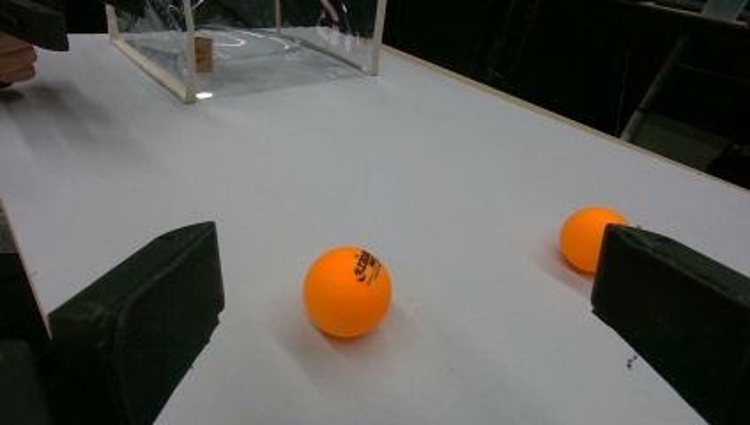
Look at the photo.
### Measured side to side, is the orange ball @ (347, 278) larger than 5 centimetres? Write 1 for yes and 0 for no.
0

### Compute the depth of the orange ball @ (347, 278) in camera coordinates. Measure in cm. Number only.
15.9

